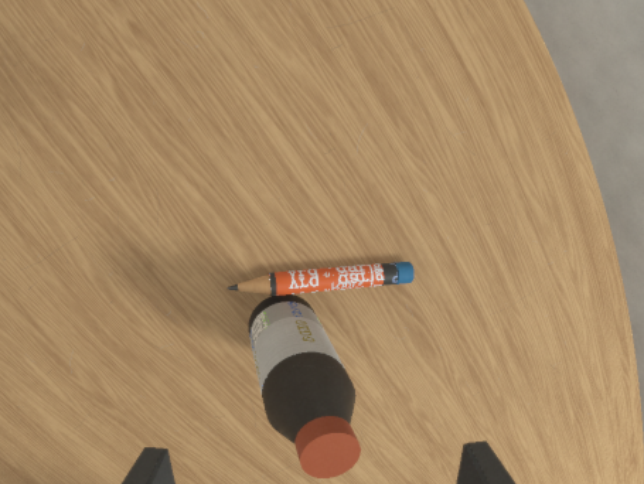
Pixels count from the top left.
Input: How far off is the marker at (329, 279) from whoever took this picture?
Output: That's 31.4 cm.
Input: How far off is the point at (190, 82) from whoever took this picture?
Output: That's 27.2 cm.
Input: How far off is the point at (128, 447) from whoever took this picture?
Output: That's 33.1 cm.
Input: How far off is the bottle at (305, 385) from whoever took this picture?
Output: That's 22.3 cm.
